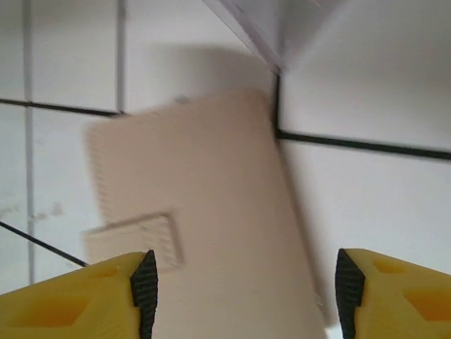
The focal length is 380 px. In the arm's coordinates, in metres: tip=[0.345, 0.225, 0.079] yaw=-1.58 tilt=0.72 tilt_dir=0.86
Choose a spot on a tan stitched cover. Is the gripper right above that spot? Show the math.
Tan stitched cover: pixel (193, 187)
Spot straight below the gripper: (342, 212)
Error right in the image ~ -0.049 m
Error up in the image ~ 0.012 m
Image right, in the arm's axes = (cos(yaw), sin(yaw)) = (cos(-1.58), sin(-1.58)) = (-0.009, -1.000)
Image up, in the arm's axes = (-sin(yaw), cos(yaw)) = (1.000, -0.009)
Move = error right * image right + error up * image up = -0.049 * (-0.009, -1.000) + 0.012 * (1.000, -0.009) = (0.012, 0.049) m
New position = tip + move = (0.345, 0.225) + (0.012, 0.049) = (0.357, 0.274) m
Length of the move = sqrt(0.012**2 + 0.049**2) = 0.050 m
Lined up (within 0.02 m)? 0.050 >= 0.02, so no
